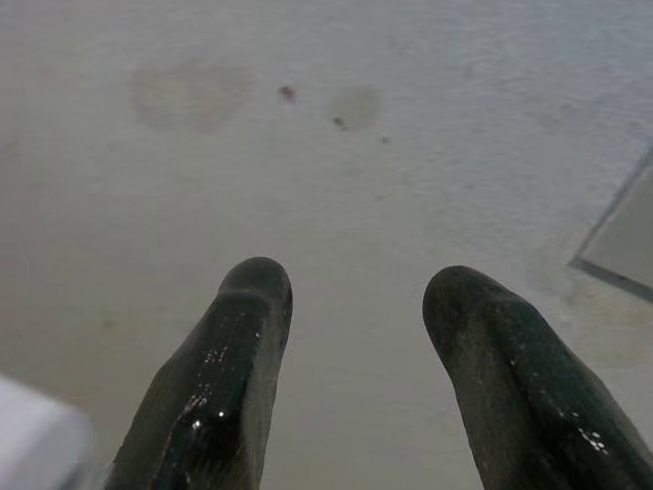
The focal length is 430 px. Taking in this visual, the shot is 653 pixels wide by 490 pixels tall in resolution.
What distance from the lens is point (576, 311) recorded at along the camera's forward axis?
25.8 centimetres

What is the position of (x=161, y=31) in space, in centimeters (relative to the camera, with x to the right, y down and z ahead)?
(-9.9, -12.8, 25.3)

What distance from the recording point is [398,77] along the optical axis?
0.769 ft

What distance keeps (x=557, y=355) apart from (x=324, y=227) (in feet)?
0.704

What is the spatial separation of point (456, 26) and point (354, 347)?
0.208 metres

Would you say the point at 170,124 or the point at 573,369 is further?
the point at 170,124

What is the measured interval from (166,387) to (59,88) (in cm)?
29.6

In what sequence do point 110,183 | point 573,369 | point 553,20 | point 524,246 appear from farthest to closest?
point 110,183
point 524,246
point 553,20
point 573,369

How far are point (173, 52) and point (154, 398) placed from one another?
0.250 meters

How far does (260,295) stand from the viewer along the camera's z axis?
0.078 metres

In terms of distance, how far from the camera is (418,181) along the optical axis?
0.826 ft

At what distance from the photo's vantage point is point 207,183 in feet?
0.930

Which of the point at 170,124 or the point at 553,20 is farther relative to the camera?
the point at 170,124

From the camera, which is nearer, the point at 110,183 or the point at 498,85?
the point at 498,85

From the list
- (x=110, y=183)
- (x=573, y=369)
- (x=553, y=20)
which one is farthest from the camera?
(x=110, y=183)

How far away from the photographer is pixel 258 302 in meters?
0.075

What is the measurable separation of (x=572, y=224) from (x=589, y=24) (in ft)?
0.340

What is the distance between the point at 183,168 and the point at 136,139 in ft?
0.122

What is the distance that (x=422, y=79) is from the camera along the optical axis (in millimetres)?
232

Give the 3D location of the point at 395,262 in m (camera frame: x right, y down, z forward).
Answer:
(0.044, 0.011, 0.272)

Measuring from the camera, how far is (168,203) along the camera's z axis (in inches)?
11.63

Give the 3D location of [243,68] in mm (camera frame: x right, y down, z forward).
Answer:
(-49, -105, 252)

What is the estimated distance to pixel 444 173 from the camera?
0.247 metres
